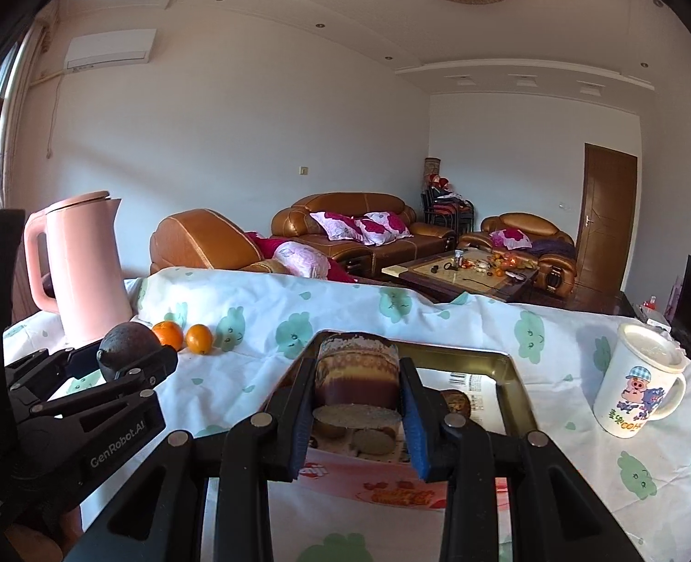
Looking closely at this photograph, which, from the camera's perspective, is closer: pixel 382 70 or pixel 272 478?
pixel 272 478

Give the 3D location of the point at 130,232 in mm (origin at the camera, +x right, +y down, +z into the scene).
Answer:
(-1734, -410, 1773)

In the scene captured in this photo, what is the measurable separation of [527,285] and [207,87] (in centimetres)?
307.3

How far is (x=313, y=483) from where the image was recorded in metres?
0.154

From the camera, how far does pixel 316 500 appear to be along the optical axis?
0.150 metres

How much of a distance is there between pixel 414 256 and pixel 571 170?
286.1cm

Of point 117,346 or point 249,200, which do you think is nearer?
point 117,346

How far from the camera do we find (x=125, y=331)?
13.6 centimetres

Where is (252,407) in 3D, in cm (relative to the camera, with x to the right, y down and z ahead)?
(-8.6, 11.5, 23.1)

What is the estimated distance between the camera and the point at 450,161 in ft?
13.672

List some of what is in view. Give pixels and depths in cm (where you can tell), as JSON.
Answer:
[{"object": "white cartoon mug", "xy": [642, 387]}, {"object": "box", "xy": [512, 381], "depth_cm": 22.1}]

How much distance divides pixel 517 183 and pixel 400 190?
1.829 meters

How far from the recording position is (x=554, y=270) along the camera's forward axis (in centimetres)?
255.3

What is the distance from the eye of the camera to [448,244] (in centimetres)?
347.6

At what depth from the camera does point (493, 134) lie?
11.674 feet

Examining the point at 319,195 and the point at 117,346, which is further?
the point at 319,195

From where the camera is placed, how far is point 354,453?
19.0 centimetres

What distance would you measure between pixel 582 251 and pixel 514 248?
1382 mm
